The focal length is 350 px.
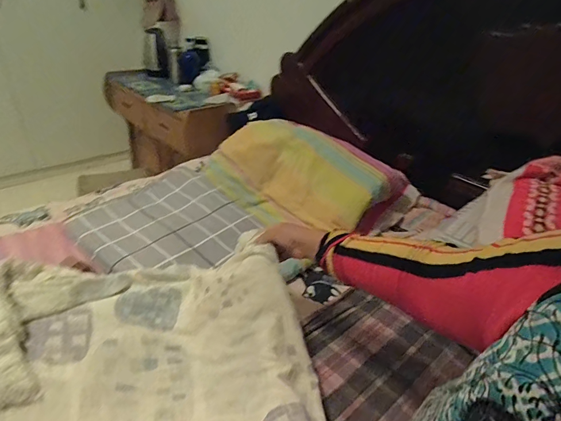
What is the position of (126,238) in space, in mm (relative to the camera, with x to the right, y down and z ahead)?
(-362, 67, 819)

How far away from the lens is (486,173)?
2.869ft

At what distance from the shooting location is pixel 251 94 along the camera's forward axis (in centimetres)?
157.1

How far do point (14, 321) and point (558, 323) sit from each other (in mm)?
673

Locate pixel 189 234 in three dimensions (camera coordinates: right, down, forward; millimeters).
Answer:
(-224, 60, 861)

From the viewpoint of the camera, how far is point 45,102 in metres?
2.095

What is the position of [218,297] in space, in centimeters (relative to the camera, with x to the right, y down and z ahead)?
(-11.3, 15.8, 63.7)

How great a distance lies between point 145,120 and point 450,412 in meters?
1.738

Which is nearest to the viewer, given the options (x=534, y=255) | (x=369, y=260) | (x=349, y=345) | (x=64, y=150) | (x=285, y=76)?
(x=534, y=255)

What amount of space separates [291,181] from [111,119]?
183.4cm

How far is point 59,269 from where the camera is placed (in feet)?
2.294

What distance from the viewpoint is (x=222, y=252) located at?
83.0 cm

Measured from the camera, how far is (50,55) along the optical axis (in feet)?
6.518

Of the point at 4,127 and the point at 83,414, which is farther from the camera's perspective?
the point at 4,127

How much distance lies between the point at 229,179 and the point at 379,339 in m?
0.596

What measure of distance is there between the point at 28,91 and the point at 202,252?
1.903m

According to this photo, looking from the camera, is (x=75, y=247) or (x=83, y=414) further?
(x=75, y=247)

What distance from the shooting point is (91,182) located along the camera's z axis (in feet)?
5.534

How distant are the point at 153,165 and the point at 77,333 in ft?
5.209

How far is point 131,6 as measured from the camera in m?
2.078

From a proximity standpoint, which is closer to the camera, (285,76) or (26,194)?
(285,76)

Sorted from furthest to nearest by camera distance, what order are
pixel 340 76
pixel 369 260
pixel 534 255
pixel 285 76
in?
pixel 285 76
pixel 340 76
pixel 369 260
pixel 534 255

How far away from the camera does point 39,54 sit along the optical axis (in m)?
1.951
